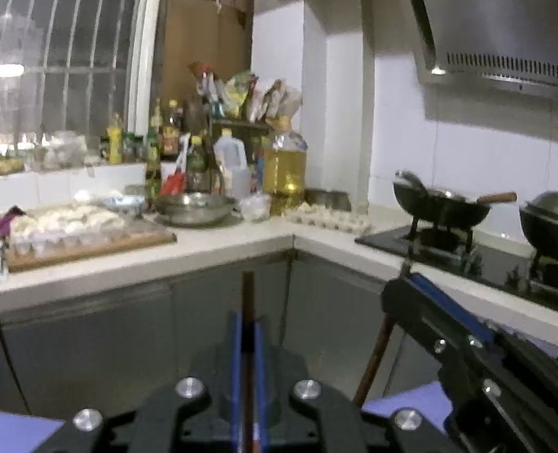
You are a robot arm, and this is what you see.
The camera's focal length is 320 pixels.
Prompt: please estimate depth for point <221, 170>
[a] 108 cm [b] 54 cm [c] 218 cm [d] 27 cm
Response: a

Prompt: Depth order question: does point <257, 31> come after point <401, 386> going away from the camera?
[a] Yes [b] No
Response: a

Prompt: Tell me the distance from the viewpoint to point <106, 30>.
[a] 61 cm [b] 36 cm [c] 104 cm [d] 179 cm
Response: c

